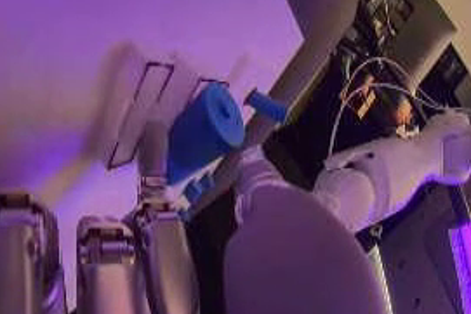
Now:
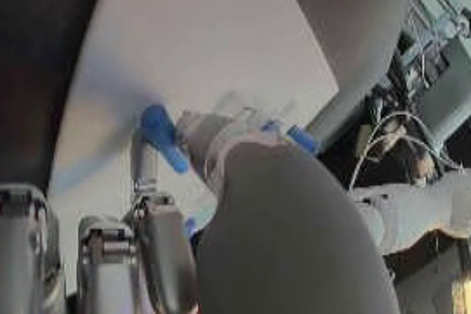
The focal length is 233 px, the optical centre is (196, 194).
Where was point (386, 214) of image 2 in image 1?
[375, 175]
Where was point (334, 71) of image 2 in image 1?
[295, 13]
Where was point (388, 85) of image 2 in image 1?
[355, 37]
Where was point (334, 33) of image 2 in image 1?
out of view
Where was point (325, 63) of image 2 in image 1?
out of view
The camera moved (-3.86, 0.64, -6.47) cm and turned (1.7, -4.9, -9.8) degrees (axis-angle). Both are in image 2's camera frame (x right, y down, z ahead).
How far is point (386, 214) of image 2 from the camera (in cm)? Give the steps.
Same point in image 1: (375, 175)
Lens distortion: too large to triangulate
Estimated depth ≈ 35.2 cm
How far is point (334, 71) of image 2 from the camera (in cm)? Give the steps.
Same point in image 1: (295, 13)
Lens distortion: too large to triangulate
Estimated depth ≈ 25.9 cm
